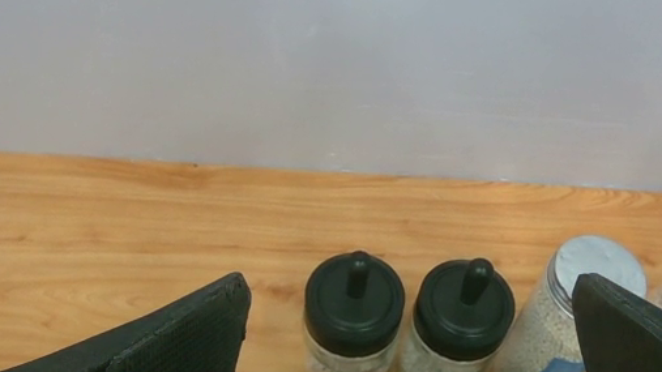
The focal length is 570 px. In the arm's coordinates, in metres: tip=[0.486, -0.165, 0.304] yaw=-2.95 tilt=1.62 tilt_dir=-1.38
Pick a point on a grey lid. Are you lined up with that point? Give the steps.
Grey lid: pixel (589, 255)
Going straight down, the gripper lands: below the image
Offset right in the image ≈ 0.121 m
Offset up in the image ≈ 0.122 m
Image right, in the arm's axes = (cos(yaw), sin(yaw)) = (cos(-2.95), sin(-2.95)) = (-0.982, -0.190)
Image up, in the arm's axes = (-sin(yaw), cos(yaw)) = (0.190, -0.982)
Move = offset right × image right + offset up × image up = 0.121 × (-0.982, -0.190) + 0.122 × (0.190, -0.982) = (-0.096, -0.143) m
New position = tip + move = (0.486, -0.165) + (-0.096, -0.143) = (0.390, -0.308) m
Length of the move = √((-0.096)² + (-0.143)²) = 0.172 m
Lined up (within 0.02 m)? 0.172 ≥ 0.02, so no
